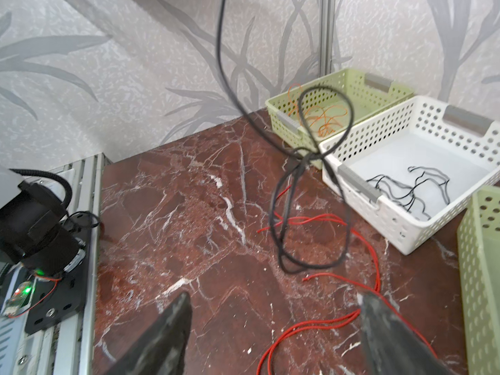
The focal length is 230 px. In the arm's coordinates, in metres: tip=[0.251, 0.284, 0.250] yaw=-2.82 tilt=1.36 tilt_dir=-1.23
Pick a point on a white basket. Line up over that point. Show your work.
White basket: at (399, 236)
Spot straight below the gripper: below the picture
Offset right in the picture ≈ 0.167 m
Offset up in the picture ≈ 0.162 m
Picture right, in the arm's axes = (cos(yaw), sin(yaw)) = (cos(-2.82), sin(-2.82)) = (-0.949, -0.316)
Picture up, in the arm's axes = (-sin(yaw), cos(yaw)) = (0.316, -0.949)
Move = offset right × picture right + offset up × picture up = 0.167 × (-0.949, -0.316) + 0.162 × (0.316, -0.949) = (-0.107, -0.207) m
Goal = tip + move = (0.251, 0.284) + (-0.107, -0.207) = (0.144, 0.077) m
Length of the move = √((-0.107)² + (-0.207)²) = 0.233 m
Lined up already (within 0.02 m)? 0.233 ≥ 0.02, so no
